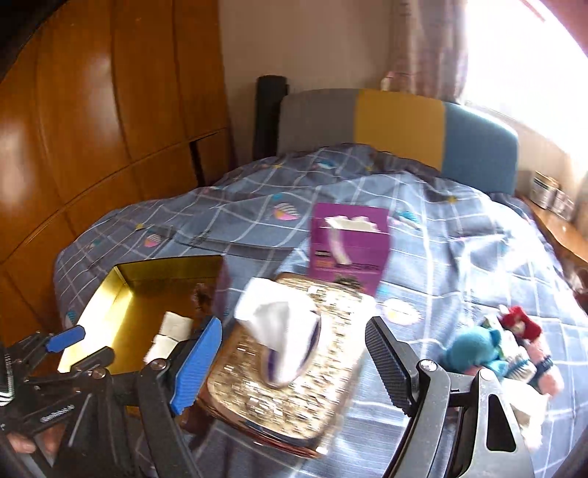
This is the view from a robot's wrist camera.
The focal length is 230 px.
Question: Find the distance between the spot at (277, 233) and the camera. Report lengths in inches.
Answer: 19.6 in

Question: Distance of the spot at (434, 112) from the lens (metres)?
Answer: 0.625 m

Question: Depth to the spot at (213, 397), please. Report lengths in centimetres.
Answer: 14.2 cm

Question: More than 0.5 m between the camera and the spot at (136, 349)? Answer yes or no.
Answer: No

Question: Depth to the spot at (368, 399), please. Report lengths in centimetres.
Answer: 21.8 cm

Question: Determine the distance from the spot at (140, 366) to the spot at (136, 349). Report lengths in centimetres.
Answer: 3.6 cm

